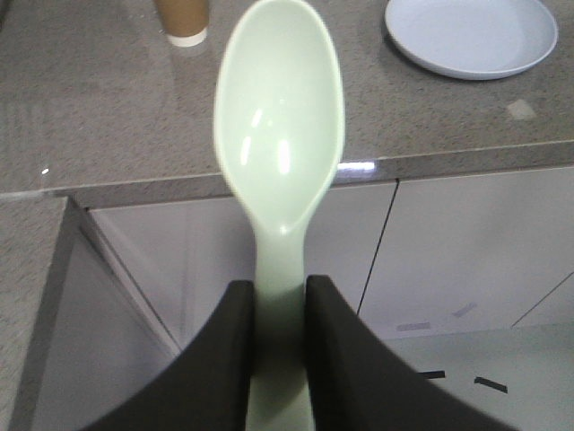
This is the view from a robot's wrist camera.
The spot at [143, 251] or the pale mint-green spoon at pixel [280, 135]: which one is nearer the camera? The pale mint-green spoon at pixel [280, 135].
What's the range from the camera to the spot at [30, 146] (meters)? 0.544 metres.
